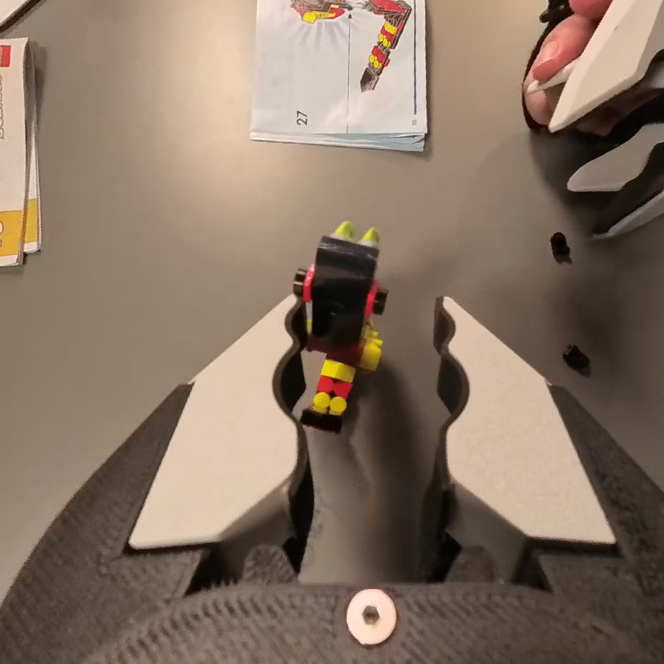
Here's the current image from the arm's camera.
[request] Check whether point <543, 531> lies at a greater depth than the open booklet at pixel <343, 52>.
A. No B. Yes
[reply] A
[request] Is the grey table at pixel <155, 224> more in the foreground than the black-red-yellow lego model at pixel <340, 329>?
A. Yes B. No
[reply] B
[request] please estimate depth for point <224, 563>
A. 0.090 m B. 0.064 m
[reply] B
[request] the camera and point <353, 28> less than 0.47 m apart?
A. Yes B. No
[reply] A
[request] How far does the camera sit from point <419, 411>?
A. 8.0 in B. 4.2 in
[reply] A
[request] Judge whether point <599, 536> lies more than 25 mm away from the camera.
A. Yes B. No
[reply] A
